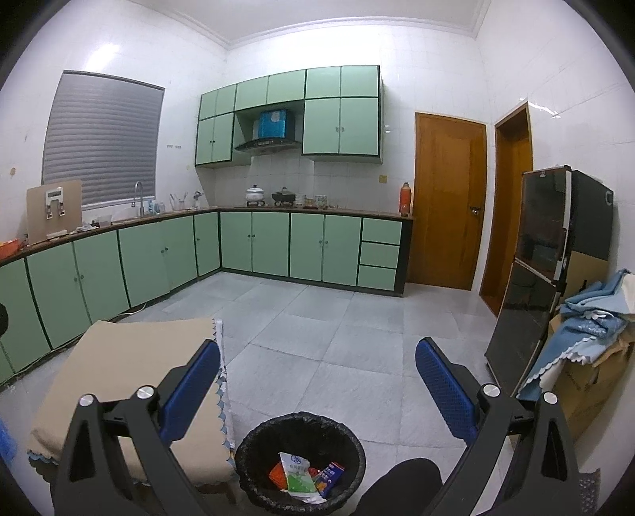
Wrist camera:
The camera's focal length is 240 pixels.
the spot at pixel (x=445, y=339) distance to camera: 1605 mm
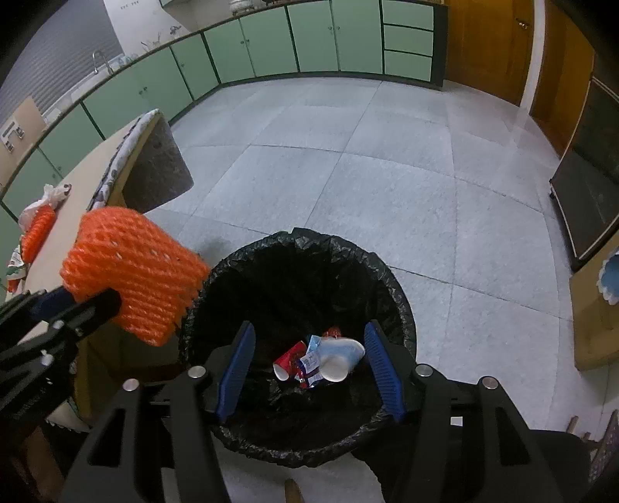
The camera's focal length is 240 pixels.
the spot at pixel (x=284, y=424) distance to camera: 304 mm
